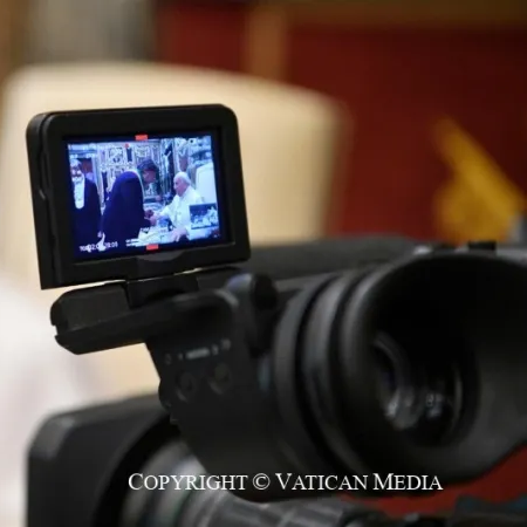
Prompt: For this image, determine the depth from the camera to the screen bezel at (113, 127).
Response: Around 765 mm.

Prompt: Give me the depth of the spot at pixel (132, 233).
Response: Around 774 mm.

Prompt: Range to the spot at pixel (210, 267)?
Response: Around 794 mm.

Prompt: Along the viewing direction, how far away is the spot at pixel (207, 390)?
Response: Around 752 mm.

